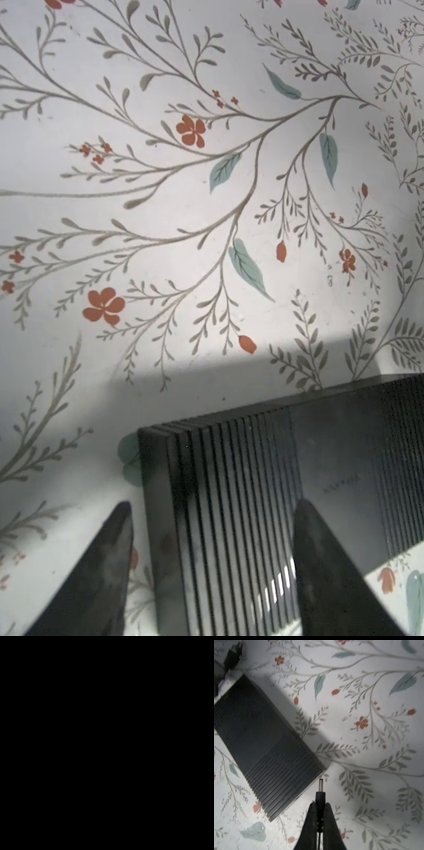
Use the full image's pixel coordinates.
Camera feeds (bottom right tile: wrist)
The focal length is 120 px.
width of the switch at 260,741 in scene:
66 millimeters
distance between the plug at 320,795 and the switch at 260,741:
80 millimeters
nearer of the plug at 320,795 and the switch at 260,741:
the plug
